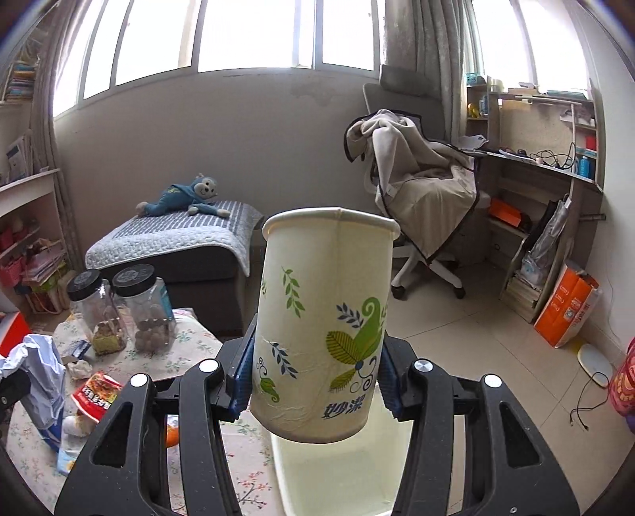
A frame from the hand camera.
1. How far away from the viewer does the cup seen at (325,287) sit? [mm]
That's 77 millimetres.
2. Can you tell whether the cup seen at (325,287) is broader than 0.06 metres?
No.
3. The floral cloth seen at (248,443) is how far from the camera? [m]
Approximately 0.256 metres.
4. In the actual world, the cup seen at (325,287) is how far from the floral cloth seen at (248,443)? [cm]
It's about 31.8 centimetres.
